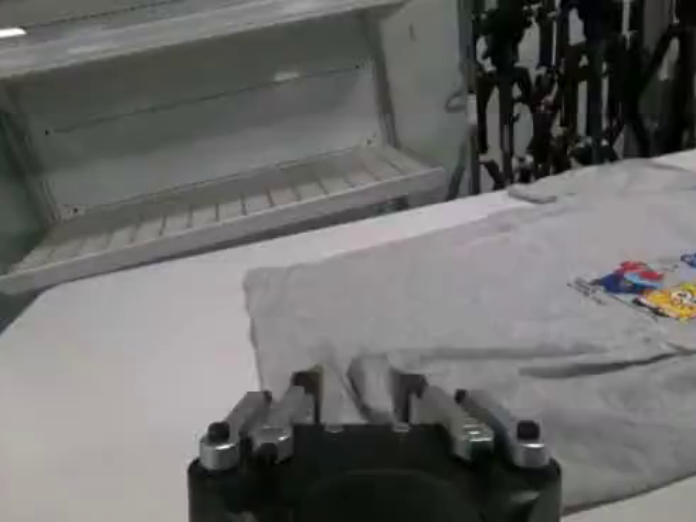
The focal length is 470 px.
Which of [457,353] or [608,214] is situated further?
[608,214]

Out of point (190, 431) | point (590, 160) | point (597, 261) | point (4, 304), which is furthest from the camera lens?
point (590, 160)

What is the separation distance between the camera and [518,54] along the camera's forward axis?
1085 mm

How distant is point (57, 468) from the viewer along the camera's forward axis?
287 mm

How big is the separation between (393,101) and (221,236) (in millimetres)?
570

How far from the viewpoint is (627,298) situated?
1.185 feet

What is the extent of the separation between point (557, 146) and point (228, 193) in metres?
0.81

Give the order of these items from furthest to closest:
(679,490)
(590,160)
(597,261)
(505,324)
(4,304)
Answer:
(590,160) → (4,304) → (597,261) → (505,324) → (679,490)

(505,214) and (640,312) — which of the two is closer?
(640,312)

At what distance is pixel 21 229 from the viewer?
102.8cm

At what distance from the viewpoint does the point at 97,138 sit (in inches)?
44.59

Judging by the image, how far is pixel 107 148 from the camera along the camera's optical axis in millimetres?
1146

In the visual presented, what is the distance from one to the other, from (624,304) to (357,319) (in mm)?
204

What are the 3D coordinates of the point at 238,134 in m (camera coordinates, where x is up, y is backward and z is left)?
(0.331, -1.216, 0.286)

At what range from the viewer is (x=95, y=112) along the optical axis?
1.11 meters

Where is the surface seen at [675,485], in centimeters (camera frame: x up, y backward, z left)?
(-10.3, -21.6, -14.9)

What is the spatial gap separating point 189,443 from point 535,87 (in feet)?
3.40

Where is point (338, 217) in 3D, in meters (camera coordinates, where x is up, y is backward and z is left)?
(0.090, -0.981, 0.022)

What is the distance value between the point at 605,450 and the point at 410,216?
1.317ft

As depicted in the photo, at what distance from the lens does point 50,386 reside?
372 mm

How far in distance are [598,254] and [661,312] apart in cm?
10.6

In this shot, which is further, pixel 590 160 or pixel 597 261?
pixel 590 160

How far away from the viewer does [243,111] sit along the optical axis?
3.938 feet
